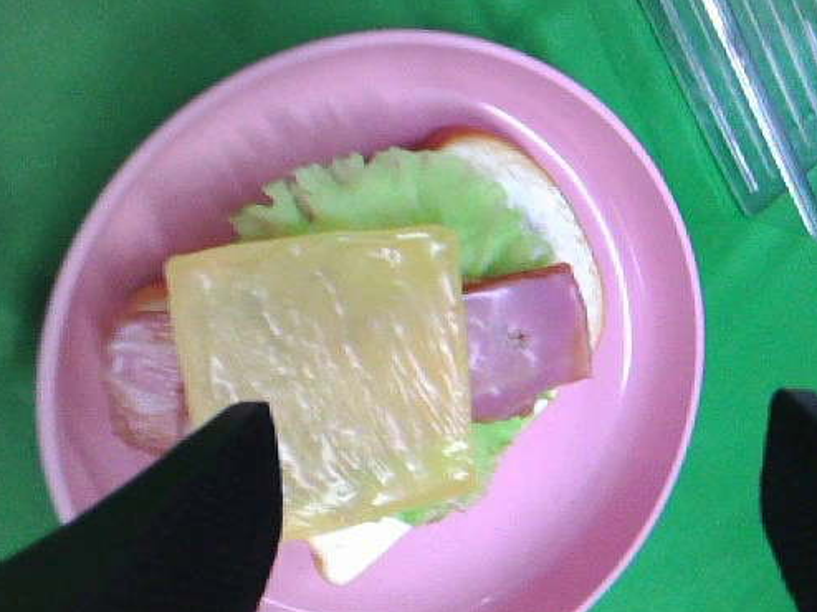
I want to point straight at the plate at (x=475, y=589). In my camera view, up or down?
down
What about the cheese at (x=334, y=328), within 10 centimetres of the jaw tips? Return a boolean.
false
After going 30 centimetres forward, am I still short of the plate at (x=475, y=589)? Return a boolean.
false
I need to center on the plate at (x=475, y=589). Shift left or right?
left
